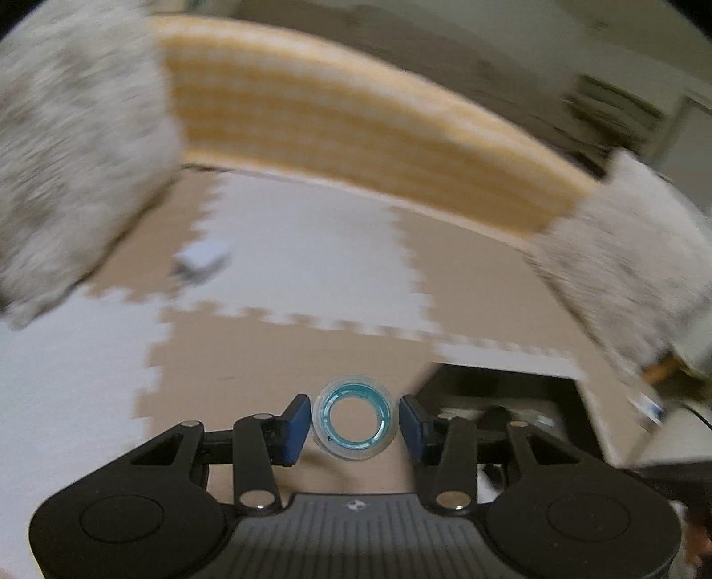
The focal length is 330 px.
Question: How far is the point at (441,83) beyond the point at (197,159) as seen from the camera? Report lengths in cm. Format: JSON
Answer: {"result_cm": 76.7}

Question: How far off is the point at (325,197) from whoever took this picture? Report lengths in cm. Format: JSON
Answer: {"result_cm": 50.6}

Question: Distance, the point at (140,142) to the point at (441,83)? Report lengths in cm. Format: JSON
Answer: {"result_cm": 148.1}

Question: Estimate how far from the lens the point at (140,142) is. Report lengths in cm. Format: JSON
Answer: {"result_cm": 26.3}

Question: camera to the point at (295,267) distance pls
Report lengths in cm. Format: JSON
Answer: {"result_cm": 37.2}

